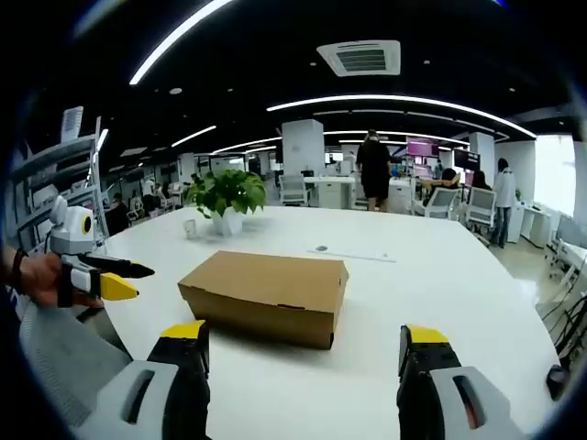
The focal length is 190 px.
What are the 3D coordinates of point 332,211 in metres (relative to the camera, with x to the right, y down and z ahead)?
(0.180, -0.144, 1.148)

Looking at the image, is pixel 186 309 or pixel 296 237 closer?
pixel 186 309

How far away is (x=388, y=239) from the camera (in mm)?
694

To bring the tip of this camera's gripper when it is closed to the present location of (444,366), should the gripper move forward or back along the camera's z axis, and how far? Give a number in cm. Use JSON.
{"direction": "back", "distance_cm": 7.5}

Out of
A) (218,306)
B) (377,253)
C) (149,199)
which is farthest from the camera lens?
(149,199)

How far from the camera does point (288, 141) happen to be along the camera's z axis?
536.3 cm

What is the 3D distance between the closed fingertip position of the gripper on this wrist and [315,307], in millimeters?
133

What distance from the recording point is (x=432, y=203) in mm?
2067

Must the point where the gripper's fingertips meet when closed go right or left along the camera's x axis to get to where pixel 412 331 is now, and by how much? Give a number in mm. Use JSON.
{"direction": "right", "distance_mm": 52}

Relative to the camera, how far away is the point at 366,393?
0.616 ft

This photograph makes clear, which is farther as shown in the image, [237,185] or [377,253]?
[237,185]

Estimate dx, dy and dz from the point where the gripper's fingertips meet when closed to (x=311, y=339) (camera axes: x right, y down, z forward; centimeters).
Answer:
(0.3, 10.9, 14.7)

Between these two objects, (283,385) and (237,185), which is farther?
(237,185)

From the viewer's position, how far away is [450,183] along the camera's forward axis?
179.5cm

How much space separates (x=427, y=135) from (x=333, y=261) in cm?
683.6

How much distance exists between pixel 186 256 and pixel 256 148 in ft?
18.477

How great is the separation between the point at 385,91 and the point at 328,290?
14.576ft

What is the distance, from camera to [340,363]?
0.246 metres

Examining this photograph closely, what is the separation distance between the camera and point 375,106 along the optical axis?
13.354 ft

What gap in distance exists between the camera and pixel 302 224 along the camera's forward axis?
927 millimetres

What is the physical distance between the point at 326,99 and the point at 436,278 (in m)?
4.242

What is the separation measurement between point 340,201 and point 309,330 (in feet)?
10.314

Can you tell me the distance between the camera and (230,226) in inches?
32.53

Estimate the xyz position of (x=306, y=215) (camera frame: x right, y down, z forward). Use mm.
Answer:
(24, -107, 1068)

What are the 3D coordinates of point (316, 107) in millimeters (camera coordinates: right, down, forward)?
(386, -3416, 4374)

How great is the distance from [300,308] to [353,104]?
5340mm

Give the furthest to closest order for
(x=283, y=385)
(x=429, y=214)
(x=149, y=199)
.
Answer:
(x=149, y=199)
(x=429, y=214)
(x=283, y=385)
